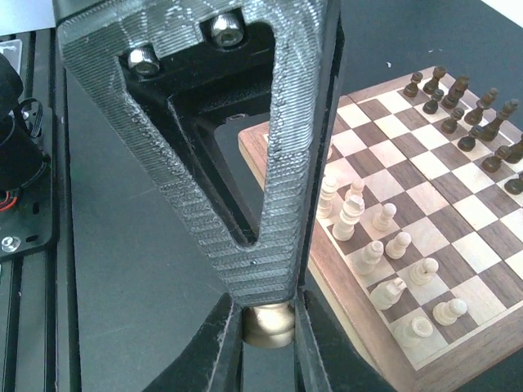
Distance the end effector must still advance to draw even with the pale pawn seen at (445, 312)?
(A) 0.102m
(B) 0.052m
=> A
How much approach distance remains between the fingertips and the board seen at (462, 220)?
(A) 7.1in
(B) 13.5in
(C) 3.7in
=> A
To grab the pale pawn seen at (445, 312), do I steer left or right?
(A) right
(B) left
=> A
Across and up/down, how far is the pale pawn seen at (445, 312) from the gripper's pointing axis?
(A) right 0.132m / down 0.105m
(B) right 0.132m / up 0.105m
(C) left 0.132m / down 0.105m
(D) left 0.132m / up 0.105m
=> A
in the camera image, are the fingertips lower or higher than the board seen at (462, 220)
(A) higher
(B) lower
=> B
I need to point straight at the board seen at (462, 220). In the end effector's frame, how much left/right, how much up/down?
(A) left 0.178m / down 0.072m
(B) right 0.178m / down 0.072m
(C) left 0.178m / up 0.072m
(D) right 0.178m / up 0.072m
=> B
